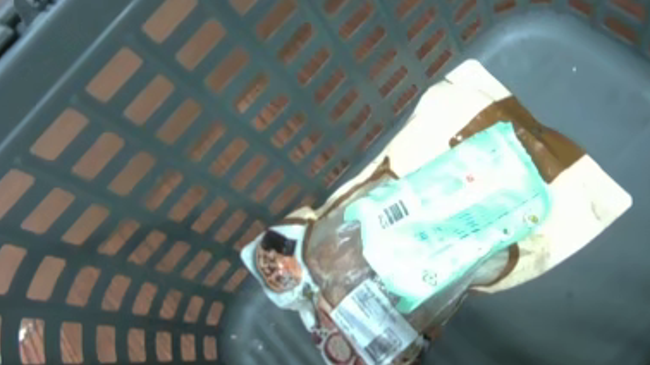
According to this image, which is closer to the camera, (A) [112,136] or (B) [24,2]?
(B) [24,2]

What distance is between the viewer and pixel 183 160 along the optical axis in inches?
12.27

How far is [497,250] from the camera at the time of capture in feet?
1.118

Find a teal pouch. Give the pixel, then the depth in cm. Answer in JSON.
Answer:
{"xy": [461, 207], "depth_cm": 34.6}

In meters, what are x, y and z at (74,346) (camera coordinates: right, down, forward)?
(-0.133, 0.088, 0.303)

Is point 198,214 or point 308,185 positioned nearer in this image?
point 198,214

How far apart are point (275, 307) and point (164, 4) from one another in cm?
23.3

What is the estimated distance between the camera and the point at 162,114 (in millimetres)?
285

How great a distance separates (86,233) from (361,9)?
19.2 centimetres

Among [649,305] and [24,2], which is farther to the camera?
[649,305]

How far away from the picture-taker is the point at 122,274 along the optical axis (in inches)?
12.93

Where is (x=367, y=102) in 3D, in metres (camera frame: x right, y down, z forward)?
(0.029, -0.053, 0.379)

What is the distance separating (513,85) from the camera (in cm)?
40.2

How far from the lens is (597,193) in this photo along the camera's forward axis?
35.2 cm

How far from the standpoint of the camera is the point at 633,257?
0.335 meters

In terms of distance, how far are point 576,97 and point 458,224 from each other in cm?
13.4

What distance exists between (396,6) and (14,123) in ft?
0.697

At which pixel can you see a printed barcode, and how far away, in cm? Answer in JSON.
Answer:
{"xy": [392, 216], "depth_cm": 34.6}

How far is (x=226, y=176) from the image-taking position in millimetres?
339
